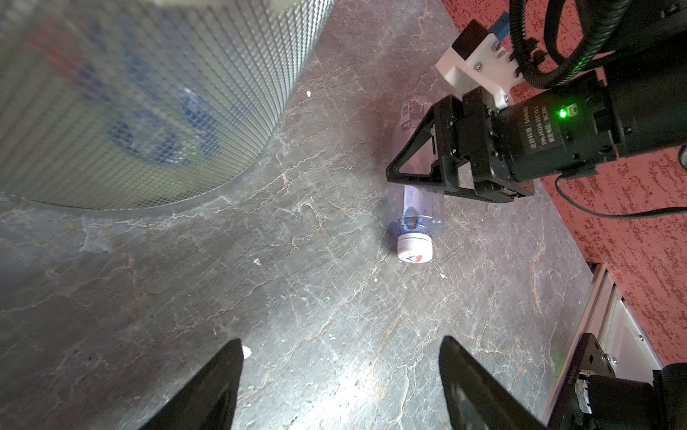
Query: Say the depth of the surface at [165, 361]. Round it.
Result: roughly 15 cm
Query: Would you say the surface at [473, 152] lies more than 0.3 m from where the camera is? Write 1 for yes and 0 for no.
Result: 0
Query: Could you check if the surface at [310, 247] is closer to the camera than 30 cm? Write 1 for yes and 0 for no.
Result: 1
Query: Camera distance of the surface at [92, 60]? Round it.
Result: roughly 6 cm
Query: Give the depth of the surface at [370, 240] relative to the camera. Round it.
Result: roughly 25 cm
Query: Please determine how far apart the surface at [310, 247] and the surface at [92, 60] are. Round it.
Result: roughly 17 cm
